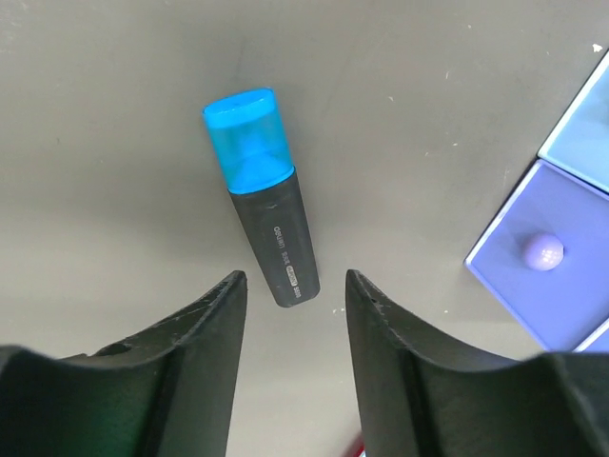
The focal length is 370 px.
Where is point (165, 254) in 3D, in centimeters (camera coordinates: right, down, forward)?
(-6.1, 1.0, 16.3)

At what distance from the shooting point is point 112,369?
50 mm

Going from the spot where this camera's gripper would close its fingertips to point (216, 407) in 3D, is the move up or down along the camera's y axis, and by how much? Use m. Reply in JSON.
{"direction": "down", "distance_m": 0.028}

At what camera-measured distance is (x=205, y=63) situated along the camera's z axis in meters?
0.13

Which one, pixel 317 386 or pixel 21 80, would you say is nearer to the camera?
pixel 21 80

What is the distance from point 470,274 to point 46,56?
9.47 inches

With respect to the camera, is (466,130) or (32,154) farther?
(466,130)

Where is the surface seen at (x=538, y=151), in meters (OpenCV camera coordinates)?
(0.126, -0.043, 0.198)

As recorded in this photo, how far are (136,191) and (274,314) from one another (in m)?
0.10

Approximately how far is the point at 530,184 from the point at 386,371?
16.6cm

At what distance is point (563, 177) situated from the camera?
18.6 cm

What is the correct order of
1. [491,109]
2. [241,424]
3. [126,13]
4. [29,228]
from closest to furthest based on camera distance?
[126,13], [29,228], [491,109], [241,424]

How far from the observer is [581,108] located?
18.4 centimetres

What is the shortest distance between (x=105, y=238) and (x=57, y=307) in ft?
0.14

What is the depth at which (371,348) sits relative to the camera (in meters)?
0.10

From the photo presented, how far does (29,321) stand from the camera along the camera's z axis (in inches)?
6.30

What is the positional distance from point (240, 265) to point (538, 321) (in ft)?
0.50

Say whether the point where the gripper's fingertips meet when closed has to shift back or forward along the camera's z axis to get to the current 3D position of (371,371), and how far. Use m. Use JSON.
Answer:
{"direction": "back", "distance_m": 0.047}

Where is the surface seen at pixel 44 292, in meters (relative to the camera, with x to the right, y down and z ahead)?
(-0.109, 0.026, 0.155)

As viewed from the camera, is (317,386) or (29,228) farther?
(317,386)

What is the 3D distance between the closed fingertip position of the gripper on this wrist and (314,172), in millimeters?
49

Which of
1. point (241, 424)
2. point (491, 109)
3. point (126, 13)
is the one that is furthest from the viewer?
point (241, 424)

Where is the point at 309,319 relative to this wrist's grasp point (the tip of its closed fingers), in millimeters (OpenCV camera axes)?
(7, 31, 67)

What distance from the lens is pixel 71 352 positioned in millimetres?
177

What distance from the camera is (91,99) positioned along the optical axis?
0.12m

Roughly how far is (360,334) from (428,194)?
0.328ft

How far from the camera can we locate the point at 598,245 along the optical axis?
0.553ft
